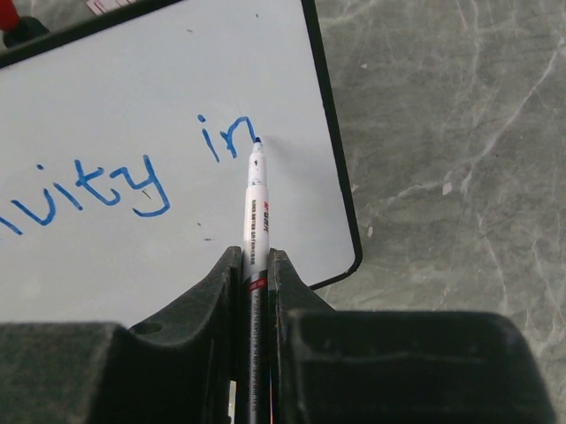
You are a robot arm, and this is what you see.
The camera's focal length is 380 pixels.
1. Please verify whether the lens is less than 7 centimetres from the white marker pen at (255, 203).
No
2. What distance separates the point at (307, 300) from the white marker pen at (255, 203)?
~6.9 centimetres
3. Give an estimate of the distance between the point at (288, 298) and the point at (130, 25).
~12.8 centimetres
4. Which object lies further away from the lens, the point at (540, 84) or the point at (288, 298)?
The point at (540, 84)
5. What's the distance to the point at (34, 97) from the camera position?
~15.9 centimetres
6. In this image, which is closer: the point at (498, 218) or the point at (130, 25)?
The point at (130, 25)
